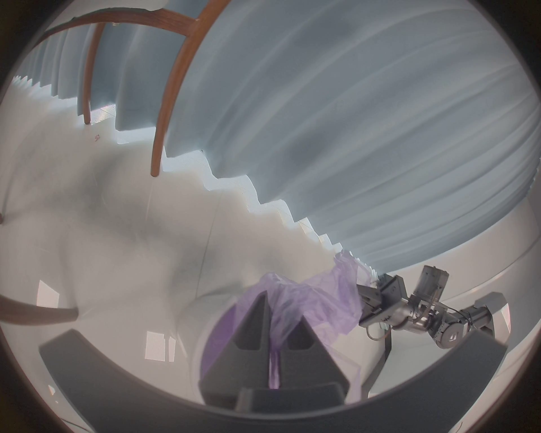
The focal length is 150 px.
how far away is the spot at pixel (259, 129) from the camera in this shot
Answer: The camera is 0.326 metres from the spot at pixel (259, 129).
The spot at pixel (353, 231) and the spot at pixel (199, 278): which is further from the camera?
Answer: The spot at pixel (353, 231) is further.
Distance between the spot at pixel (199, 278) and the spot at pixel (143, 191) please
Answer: approx 0.286 metres
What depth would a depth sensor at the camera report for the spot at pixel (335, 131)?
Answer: It's 0.327 metres away.
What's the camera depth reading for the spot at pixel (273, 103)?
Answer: About 0.271 metres from the camera.
